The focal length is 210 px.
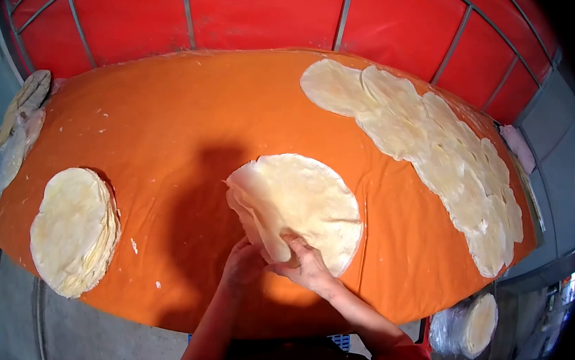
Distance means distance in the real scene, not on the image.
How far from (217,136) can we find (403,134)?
0.72 meters

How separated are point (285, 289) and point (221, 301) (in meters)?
0.16

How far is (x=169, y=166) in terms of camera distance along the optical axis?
55.3 centimetres

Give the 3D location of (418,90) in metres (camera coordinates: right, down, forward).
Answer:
(0.822, -0.556, 1.061)

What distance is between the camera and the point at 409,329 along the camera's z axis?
113.8cm

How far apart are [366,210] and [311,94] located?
0.48 meters

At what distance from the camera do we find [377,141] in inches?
28.60

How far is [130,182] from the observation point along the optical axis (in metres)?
0.51

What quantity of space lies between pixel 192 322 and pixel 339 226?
1.417ft

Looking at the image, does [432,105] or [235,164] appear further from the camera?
[432,105]

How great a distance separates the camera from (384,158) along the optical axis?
2.268ft

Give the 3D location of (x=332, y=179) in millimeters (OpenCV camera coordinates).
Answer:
(130, -3, 613)

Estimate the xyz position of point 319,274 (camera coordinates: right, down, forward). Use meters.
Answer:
(0.059, 0.166, 0.350)

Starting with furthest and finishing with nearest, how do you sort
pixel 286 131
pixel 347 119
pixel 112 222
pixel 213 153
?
pixel 347 119, pixel 286 131, pixel 213 153, pixel 112 222

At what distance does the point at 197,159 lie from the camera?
581 mm

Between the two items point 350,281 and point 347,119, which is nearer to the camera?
point 350,281

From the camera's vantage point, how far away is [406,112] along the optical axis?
2.896 feet

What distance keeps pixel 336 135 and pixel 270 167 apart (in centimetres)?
26.2

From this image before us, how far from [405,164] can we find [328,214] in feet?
1.26

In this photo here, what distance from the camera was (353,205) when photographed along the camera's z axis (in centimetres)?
57.3

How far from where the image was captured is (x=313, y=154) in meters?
0.65

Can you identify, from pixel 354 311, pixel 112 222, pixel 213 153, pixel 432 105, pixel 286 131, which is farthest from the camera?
pixel 432 105
